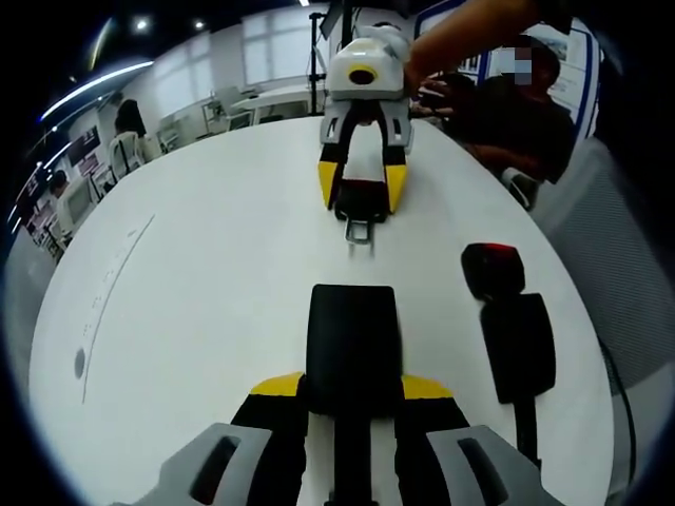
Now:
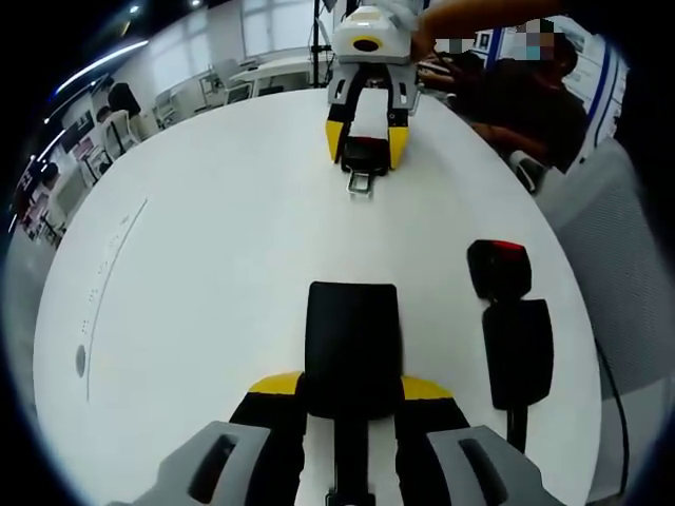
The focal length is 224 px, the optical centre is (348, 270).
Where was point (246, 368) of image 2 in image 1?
[247, 370]
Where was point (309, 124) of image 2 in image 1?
[306, 152]
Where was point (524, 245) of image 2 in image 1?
[515, 246]
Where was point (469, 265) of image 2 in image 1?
[464, 269]
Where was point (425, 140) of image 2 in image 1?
[418, 161]
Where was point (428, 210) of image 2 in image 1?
[422, 222]
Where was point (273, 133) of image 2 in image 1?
[275, 157]
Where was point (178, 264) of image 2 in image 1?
[184, 273]
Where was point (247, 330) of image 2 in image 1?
[250, 334]
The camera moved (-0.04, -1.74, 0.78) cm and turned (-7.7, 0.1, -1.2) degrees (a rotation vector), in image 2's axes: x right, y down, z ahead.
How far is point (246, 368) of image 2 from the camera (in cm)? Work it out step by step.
In image 1: (247, 370)
Lens distortion: too large to triangulate
Estimated depth ≈ 12.4 cm
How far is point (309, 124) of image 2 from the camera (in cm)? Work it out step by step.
In image 1: (306, 152)
Lens distortion: too large to triangulate
Estimated depth ≈ 30.0 cm
